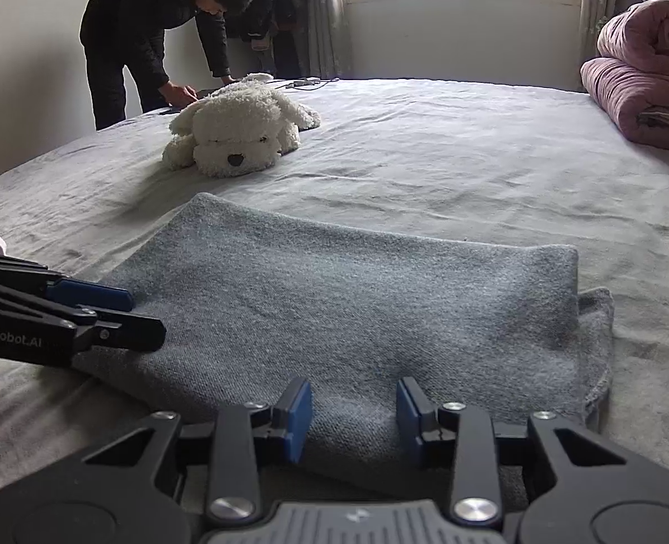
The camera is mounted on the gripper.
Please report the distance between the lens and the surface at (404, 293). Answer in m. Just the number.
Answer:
0.232
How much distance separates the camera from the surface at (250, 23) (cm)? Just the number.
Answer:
215.7
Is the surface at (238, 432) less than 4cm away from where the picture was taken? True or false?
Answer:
False
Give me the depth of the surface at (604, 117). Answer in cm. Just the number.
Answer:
76.5
